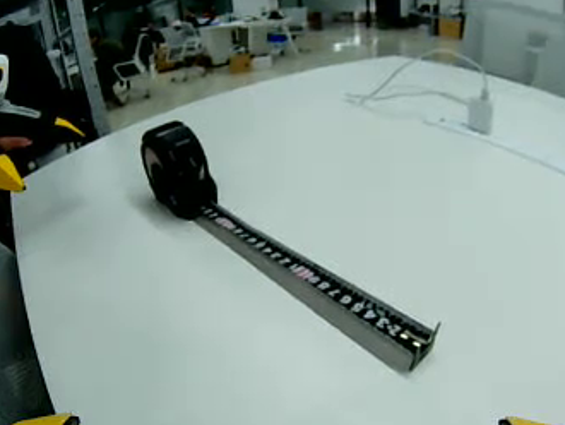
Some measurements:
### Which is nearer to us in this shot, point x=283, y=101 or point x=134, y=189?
Point x=134, y=189 is the nearer one.

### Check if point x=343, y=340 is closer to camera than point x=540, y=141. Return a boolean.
true

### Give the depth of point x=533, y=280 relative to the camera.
About 8.6 inches.

